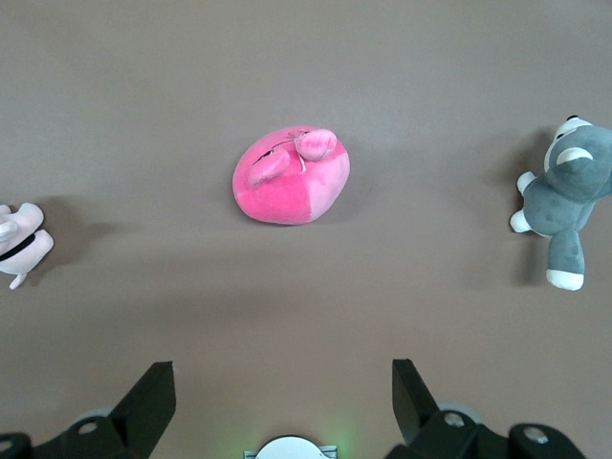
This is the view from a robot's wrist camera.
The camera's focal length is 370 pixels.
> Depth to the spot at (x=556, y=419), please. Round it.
75 cm
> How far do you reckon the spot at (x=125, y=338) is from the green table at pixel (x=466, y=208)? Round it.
Not in this picture
